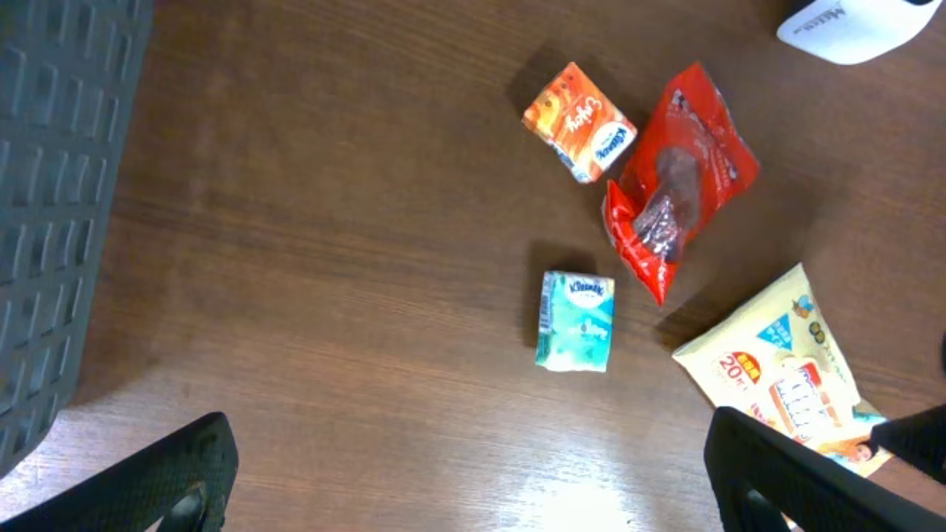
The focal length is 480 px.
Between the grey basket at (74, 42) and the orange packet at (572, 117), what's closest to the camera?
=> the grey basket
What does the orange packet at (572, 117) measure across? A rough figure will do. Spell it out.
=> seven centimetres
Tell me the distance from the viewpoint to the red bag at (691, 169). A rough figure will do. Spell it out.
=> thirty-seven centimetres
